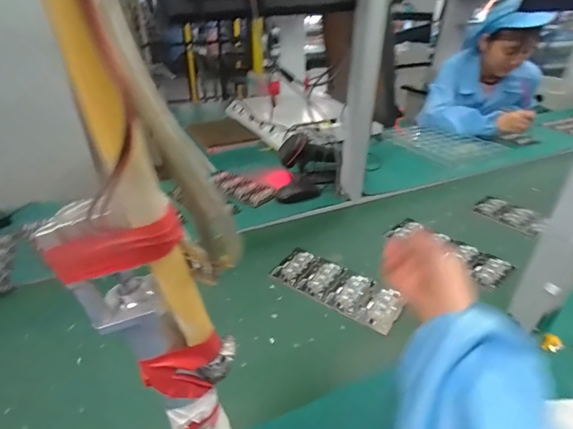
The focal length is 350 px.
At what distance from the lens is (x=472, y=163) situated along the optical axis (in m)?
1.09

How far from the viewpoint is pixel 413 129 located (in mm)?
1326

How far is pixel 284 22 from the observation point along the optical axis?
1.59 metres

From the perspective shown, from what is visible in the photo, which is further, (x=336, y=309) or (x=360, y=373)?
(x=336, y=309)

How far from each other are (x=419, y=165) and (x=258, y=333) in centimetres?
81.8

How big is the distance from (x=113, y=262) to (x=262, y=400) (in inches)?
14.49

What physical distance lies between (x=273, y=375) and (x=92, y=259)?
0.39 metres

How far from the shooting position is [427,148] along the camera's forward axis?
1.18 meters

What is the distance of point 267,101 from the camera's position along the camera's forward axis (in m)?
1.74

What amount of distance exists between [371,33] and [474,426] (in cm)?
65.6

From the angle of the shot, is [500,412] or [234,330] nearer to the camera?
[500,412]

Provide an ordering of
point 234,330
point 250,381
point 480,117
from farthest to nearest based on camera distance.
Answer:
point 480,117, point 234,330, point 250,381

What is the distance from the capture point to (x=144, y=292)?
18.3 centimetres

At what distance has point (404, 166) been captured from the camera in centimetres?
111.5

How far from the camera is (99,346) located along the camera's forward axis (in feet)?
1.59

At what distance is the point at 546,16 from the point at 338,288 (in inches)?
48.11

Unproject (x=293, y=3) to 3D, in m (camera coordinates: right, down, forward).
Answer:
(0.011, -0.386, 0.636)

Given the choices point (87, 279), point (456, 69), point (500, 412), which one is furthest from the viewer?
point (456, 69)

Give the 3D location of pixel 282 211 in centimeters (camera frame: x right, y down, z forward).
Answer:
(-1.2, -0.8, 83.7)

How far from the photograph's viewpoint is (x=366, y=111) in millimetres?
758

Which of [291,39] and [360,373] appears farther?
[291,39]

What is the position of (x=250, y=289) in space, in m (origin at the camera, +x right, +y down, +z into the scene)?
(-0.064, 0.131, 0.601)

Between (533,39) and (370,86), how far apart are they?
884 millimetres
